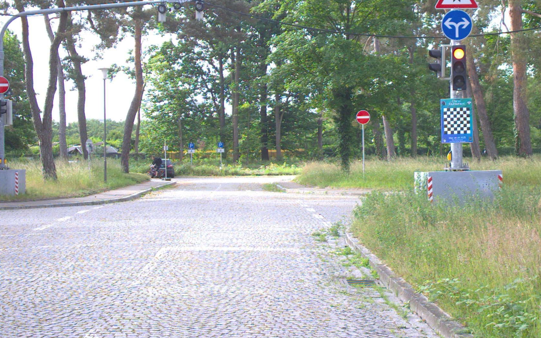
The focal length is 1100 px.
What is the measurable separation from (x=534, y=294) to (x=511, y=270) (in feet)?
3.46

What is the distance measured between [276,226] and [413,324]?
41.2 ft

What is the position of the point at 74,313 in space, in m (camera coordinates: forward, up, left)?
(10.52, -1.37, 1.88)

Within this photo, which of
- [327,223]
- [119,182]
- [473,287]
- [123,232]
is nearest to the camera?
[473,287]

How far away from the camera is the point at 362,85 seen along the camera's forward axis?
4788 cm

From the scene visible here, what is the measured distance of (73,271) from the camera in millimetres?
14592

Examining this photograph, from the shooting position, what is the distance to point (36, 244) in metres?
19.7

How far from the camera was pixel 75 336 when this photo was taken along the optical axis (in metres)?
9.14

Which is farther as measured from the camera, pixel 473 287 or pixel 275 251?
pixel 275 251

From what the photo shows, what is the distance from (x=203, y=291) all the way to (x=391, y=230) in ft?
20.5

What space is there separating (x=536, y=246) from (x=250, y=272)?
5.19 meters

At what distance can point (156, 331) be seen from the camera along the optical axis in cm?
932

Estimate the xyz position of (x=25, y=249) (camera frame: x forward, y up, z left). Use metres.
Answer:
(18.65, -1.36, 4.15)

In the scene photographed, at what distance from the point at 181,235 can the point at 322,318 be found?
1029cm

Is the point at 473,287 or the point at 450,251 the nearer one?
the point at 473,287

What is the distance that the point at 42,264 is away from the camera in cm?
1580

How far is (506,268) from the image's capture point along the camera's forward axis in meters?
9.95

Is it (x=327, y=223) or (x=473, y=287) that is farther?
(x=327, y=223)

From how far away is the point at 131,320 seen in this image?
9973 mm

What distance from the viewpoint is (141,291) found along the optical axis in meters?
12.1

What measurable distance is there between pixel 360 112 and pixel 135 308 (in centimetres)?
4202

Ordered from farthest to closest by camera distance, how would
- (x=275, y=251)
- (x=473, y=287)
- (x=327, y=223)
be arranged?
1. (x=327, y=223)
2. (x=275, y=251)
3. (x=473, y=287)

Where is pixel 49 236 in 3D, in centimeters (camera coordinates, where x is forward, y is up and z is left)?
(2128, -129, 428)
